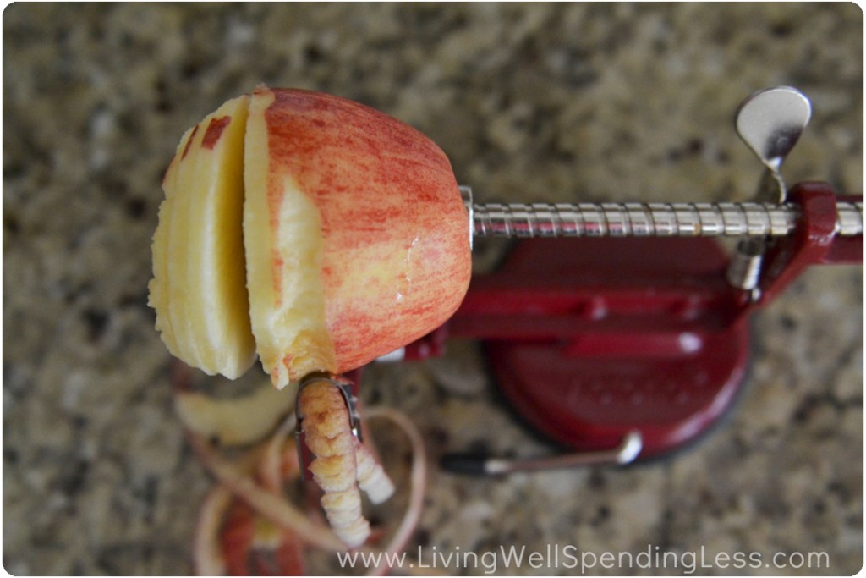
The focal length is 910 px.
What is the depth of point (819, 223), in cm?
23.1
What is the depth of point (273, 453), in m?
0.296
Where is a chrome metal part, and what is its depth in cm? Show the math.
Pixel: (566, 459)
Edge pixels: (467, 471), (642, 448)
Apparent size = √((642 − 467)² + (471 − 448)²) = 177 px
Actual size ≈ 5.7 cm
Distance = focal length × actual size ÷ apparent size = 910 × 5.7 ÷ 177 = 29.3 cm
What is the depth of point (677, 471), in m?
0.298
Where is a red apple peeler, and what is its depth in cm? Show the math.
Pixel: (643, 301)
Edge pixels: (445, 458), (826, 184)
Apparent size = √((826 − 445)² + (458 − 184)²) = 469 px
Actual size ≈ 14.6 cm
Distance = focal length × actual size ÷ apparent size = 910 × 14.6 ÷ 469 = 28.3 cm
